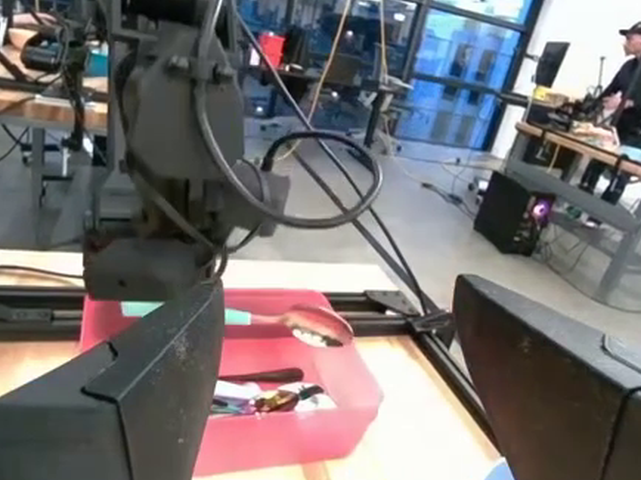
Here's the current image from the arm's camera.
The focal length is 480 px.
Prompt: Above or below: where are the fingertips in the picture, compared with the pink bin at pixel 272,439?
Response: above

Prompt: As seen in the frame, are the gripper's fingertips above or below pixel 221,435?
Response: above

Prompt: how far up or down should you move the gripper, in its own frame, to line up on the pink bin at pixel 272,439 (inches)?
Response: down by 9.7 inches

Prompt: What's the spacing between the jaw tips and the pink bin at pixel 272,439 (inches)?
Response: 12.7 inches

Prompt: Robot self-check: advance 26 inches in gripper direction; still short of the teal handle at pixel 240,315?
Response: no

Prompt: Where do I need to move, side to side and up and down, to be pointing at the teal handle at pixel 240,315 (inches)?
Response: left by 3.3 inches, down by 9.2 inches

